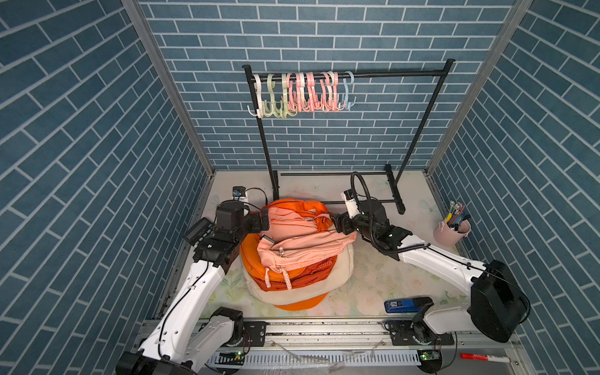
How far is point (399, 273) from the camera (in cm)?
88.8
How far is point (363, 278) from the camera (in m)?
0.874
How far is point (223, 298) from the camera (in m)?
0.829
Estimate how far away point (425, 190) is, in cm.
117.7
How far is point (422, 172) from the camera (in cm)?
125.1
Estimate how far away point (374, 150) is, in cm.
117.0
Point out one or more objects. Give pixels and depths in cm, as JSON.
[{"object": "blue black stapler", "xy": [404, 304], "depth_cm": 77.4}, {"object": "black calculator", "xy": [202, 234], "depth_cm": 96.4}, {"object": "white plastic hook", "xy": [259, 113], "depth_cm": 72.3}]
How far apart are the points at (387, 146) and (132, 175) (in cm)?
104.7
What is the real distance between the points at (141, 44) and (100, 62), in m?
0.215
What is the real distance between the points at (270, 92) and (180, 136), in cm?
53.3
